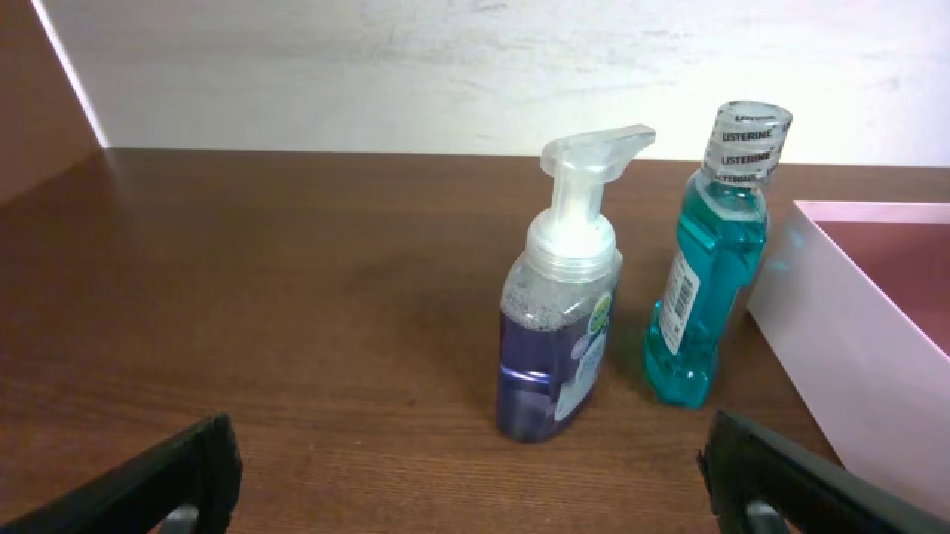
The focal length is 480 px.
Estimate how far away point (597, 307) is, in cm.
23.1
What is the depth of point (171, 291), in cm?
39.3
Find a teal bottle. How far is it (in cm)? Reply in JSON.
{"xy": [723, 214], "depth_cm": 23.3}
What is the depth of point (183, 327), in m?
0.357
